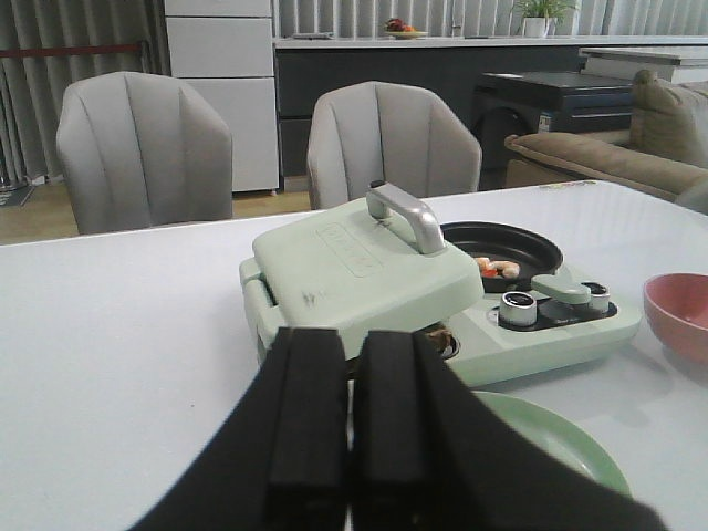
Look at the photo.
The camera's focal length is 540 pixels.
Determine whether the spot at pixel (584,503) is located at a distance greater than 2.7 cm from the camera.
yes

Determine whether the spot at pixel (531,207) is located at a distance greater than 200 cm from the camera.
no

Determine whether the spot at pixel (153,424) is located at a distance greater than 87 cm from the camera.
no

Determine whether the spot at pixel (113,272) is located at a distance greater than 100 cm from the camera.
no

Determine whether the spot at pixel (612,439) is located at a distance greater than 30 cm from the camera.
yes

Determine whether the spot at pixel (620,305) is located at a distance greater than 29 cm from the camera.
yes

